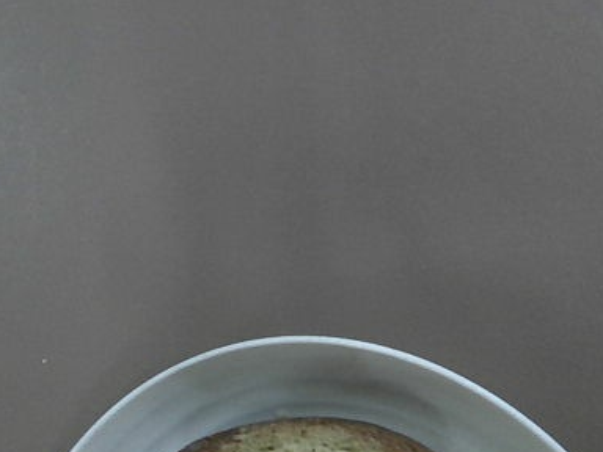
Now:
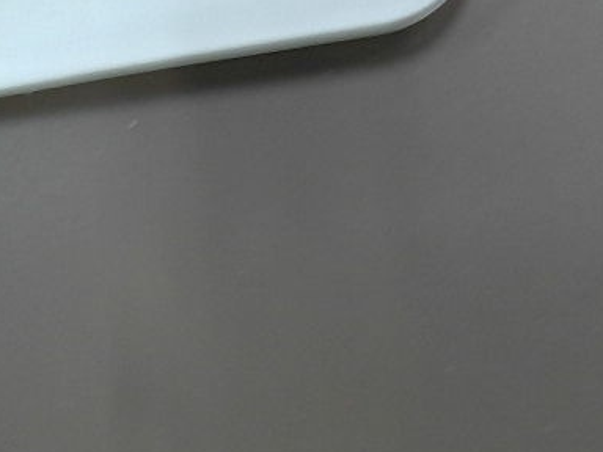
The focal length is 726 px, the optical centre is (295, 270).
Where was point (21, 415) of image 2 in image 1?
[111, 188]
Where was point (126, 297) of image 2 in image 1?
[236, 41]
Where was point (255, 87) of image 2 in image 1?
out of view
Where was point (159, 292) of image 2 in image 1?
[277, 30]
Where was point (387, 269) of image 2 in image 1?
out of view
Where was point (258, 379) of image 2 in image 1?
[407, 106]
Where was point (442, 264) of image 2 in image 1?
out of view
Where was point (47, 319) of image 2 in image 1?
[140, 80]
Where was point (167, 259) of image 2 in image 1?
out of view
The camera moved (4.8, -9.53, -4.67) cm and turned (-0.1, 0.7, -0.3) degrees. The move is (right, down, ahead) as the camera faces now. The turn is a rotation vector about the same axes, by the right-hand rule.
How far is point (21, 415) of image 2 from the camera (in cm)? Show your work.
In image 1: (111, 188)
Lens distortion: small
With the camera's turn undone = (111, 188) rotated by (0.1, -0.7, 0.3) degrees = (102, 185)
Shift in y = 185 - 415 = -230 px
Pixels from centre = 185 - 270 = -85 px
Depth = (focal length * move down - pixels from centre * move ahead) / shift = (726 * (-9.53) - (-85) * (-4.67)) / (-230) = (-6918.78 - 396.95) / (-230) = -7315.73 / (-230) = 31.8 cm
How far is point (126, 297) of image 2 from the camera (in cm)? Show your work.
In image 1: (236, 41)
Lens distortion: small
With the camera's turn undone = (236, 41) rotated by (0.1, -0.7, 0.3) degrees = (228, 39)
Shift in y = 39 - 297 = -258 px
Pixels from centre = 39 - 270 = -231 px
Depth = (focal length * move down - pixels from centre * move ahead) / shift = (726 * (-9.53) - (-231) * (-4.67)) / (-258) = (-6918.78 - 1078.77) / (-258) = -7997.55 / (-258) = 31.0 cm
